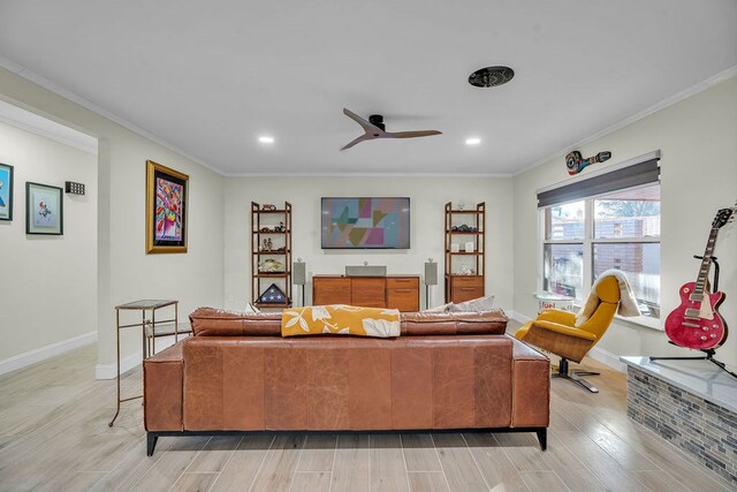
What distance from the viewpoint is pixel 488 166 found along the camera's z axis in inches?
190

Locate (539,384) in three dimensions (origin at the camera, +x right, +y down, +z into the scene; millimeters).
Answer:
(949, 767, 1805)

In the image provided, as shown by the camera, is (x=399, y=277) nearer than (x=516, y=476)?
No

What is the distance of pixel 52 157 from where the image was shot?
349 cm

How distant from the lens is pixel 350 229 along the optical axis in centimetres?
530

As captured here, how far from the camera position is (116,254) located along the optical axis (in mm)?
2998

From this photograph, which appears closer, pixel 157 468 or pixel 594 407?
pixel 157 468

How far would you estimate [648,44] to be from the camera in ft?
6.17

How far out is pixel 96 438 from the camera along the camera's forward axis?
80.3 inches

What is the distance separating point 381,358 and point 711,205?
8.55 feet

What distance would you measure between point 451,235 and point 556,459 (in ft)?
12.3

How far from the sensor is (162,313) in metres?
3.62

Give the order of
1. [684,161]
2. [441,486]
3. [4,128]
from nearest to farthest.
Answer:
[441,486], [684,161], [4,128]

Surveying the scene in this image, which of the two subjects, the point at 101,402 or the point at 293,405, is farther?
the point at 101,402

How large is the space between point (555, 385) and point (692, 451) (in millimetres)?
992

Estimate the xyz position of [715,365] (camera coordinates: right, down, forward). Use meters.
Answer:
(2.30, 0.79, 2.15)

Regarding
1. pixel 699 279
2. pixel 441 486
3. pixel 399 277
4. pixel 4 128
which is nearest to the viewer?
pixel 441 486

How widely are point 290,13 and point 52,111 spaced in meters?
2.15

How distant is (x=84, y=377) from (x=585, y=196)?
5.35m

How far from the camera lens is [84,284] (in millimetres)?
3814

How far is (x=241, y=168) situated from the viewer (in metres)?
5.04

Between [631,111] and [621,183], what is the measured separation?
26.3 inches

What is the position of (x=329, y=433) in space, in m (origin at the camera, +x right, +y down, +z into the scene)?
(-0.22, 1.06, 1.84)
